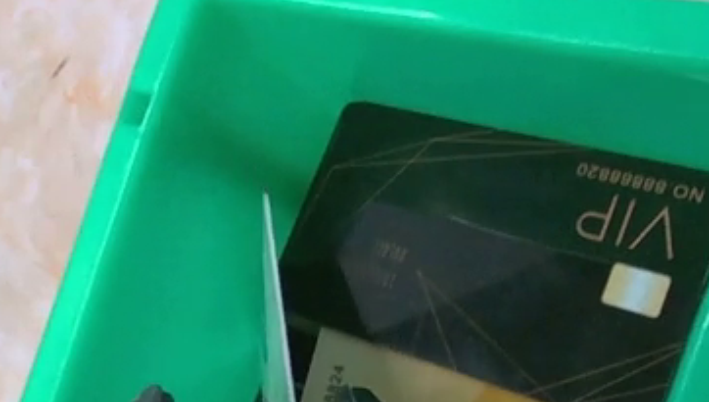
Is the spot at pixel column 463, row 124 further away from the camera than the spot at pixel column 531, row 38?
yes
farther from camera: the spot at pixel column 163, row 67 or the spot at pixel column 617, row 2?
the spot at pixel column 163, row 67
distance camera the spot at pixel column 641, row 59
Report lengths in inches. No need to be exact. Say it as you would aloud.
five inches
